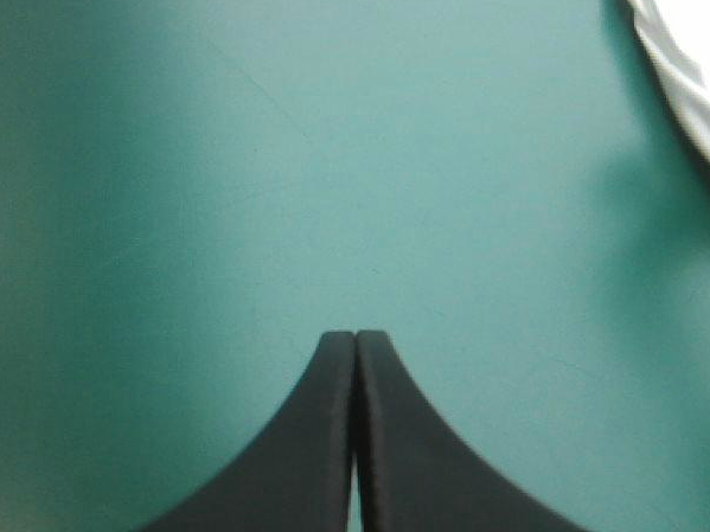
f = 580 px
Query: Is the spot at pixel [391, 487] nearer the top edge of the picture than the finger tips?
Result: no
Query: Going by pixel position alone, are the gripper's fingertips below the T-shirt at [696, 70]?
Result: yes
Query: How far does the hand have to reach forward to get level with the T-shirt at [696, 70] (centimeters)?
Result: approx. 35.9 centimeters
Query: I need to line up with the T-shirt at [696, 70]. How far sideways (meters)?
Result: right by 0.263 meters
